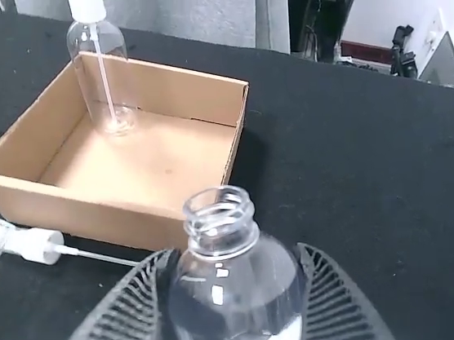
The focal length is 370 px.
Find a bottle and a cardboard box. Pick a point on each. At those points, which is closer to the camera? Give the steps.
Bottle: at (95, 41), depth ~ 27.1 cm
Cardboard box: at (72, 179), depth ~ 30.2 cm
Comparison: 27.1 < 30.2
Closer to the camera: bottle
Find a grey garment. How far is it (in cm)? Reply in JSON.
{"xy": [248, 24], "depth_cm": 56.8}
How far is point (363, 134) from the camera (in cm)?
35.1
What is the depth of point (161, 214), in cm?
23.7
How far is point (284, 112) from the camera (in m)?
0.362
